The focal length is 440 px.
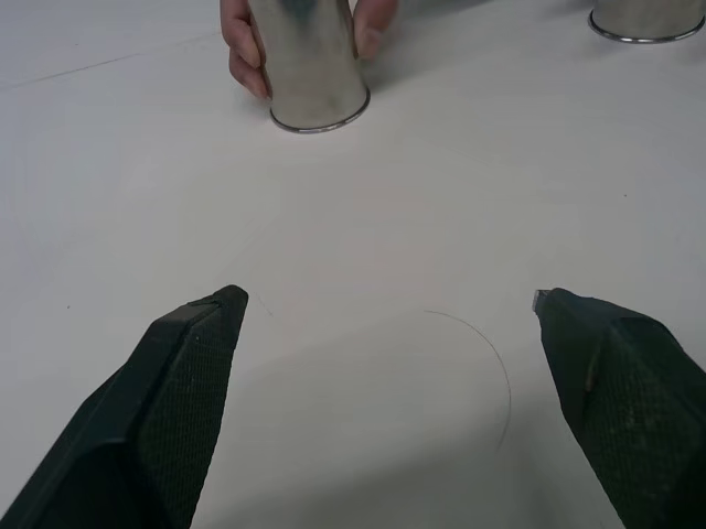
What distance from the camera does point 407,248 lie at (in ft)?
0.57

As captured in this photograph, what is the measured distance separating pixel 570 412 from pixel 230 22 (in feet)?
0.79

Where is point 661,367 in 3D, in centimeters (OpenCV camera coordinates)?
(4.6, 1.5, 6.4)

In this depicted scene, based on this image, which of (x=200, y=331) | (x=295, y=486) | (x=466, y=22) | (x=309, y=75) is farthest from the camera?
(x=466, y=22)

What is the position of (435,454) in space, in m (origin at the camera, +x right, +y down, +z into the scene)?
(0.023, 0.053, 0.122)

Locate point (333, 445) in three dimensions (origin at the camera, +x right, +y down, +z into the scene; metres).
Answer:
(-0.006, 0.052, 0.124)

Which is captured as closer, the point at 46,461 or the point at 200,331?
the point at 46,461

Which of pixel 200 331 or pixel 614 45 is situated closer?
pixel 200 331

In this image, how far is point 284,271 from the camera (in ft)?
0.57

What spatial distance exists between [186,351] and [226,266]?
116 millimetres

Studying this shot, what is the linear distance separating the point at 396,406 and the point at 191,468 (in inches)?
2.92

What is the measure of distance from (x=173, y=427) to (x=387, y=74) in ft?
0.81

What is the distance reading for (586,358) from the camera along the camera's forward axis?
3.05 inches

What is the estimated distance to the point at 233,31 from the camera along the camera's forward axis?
0.23 meters

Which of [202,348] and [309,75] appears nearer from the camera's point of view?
[202,348]

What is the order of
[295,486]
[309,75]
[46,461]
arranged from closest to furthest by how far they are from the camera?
1. [46,461]
2. [295,486]
3. [309,75]

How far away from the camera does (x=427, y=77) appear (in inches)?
9.92

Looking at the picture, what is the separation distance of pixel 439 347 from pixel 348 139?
13.0 centimetres

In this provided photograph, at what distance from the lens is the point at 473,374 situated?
136 mm

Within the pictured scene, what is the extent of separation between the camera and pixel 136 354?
0.224 feet

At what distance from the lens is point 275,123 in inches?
9.75

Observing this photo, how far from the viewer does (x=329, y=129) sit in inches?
9.27
